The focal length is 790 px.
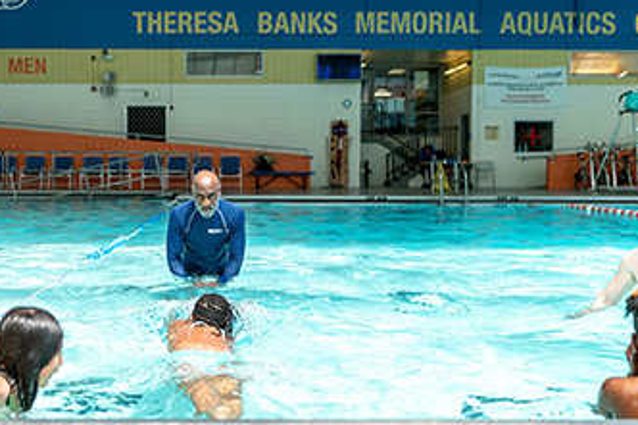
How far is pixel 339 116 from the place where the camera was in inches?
749

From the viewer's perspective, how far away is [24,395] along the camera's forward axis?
2194 mm

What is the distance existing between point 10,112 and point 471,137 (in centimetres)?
1102

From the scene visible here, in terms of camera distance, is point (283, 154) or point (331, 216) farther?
point (283, 154)

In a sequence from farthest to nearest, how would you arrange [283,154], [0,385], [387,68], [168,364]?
[387,68] → [283,154] → [168,364] → [0,385]

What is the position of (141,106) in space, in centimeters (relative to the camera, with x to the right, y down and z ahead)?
(-425, -253, 1857)

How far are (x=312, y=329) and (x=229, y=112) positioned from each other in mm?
14309

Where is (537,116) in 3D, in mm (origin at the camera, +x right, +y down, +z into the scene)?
(5100, -2281, 19367)

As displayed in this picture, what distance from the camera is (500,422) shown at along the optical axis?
1.54 m

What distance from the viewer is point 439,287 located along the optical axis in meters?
6.45

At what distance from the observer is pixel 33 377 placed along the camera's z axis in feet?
7.21

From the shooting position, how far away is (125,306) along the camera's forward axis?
17.7ft

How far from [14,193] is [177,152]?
3.83 meters

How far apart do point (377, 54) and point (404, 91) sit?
251cm

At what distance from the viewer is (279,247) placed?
339 inches

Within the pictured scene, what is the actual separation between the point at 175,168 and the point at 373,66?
8.58 metres

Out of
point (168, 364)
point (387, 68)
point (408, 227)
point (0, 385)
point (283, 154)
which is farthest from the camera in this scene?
point (387, 68)

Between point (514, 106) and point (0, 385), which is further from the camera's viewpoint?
point (514, 106)

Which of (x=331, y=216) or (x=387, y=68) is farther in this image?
(x=387, y=68)

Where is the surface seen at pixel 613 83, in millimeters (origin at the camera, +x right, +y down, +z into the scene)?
(6841, -3027, 19377)

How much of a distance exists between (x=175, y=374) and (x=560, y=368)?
2038 mm

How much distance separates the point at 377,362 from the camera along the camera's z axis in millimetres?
4301

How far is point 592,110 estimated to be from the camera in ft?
63.6
